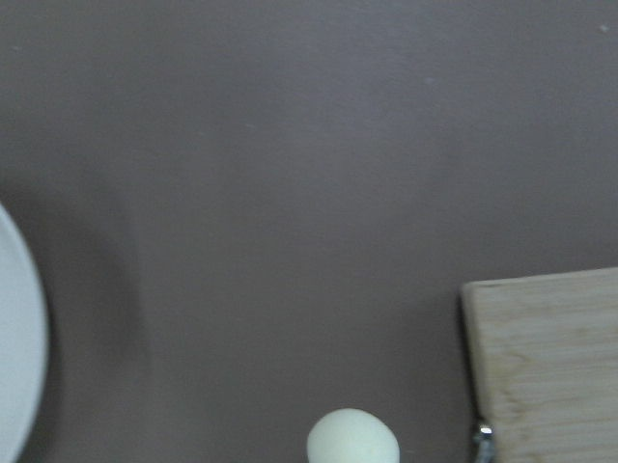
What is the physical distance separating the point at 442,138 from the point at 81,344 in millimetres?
207

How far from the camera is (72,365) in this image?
21.9 centimetres

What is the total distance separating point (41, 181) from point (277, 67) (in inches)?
5.33

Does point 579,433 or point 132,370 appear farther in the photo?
point 132,370

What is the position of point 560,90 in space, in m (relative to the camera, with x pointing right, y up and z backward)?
(0.127, 0.071, -0.226)

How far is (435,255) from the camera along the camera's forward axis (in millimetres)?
219

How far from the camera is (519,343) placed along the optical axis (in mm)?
197

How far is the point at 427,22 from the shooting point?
0.762 feet

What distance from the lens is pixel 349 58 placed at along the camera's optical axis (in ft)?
0.759

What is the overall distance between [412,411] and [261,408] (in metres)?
0.072

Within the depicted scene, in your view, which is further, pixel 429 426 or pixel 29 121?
pixel 29 121

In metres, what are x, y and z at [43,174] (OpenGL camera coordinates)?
(-0.137, 0.029, -0.229)

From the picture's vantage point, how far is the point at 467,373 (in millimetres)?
211

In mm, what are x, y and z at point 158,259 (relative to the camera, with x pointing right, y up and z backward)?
(-76, -15, -223)

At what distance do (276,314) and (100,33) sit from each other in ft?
0.575

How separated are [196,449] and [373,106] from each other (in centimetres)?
19.0

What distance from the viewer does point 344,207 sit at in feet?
0.733

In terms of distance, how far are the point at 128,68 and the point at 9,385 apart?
169 mm

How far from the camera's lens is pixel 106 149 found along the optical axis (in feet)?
0.754

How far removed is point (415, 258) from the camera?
219mm
